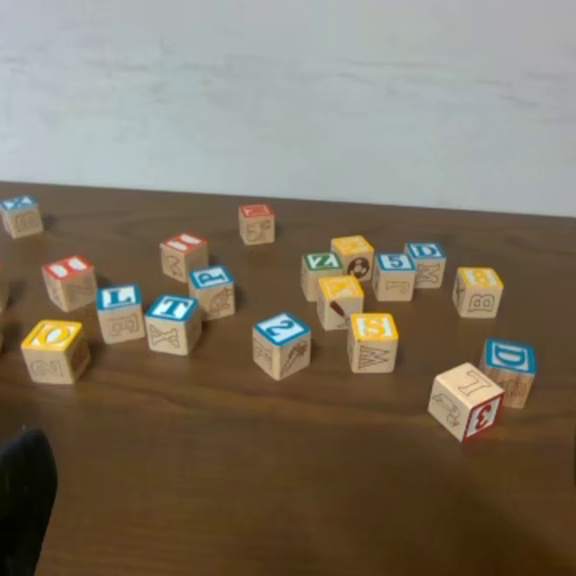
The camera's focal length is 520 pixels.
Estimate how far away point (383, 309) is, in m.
0.430
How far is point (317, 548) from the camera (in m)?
0.253
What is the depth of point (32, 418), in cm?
31.7
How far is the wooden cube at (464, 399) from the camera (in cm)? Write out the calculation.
Physical size ≈ 4.4 cm
Opposite edges: (439, 374), (490, 425)
Size in the image = √((490 − 439)² + (425 − 374)²) = 72 px
Distance = focal length × physical size ÷ size in the image = 520 × 4.4 ÷ 72 = 31.8 cm
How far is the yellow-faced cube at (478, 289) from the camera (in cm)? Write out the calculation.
Physical size ≈ 4.0 cm
Opposite edges: (478, 268), (478, 317)
Size in the image = 317 − 268 = 49 px
Distance = focal length × physical size ÷ size in the image = 520 × 4.0 ÷ 49 = 42.4 cm
